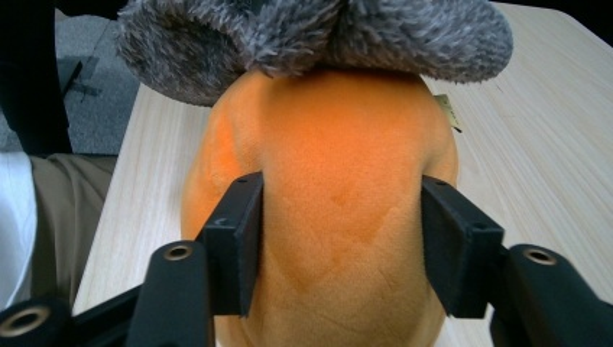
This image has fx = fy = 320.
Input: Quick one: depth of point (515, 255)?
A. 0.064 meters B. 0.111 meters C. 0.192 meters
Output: A
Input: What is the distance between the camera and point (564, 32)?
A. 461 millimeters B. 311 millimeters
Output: A
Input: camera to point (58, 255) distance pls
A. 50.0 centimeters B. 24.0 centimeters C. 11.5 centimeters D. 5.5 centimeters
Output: B
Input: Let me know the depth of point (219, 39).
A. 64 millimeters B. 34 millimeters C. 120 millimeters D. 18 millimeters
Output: C
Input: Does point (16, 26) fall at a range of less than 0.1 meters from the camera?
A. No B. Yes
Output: A
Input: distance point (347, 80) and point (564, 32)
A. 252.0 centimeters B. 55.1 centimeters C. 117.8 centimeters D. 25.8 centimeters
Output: B
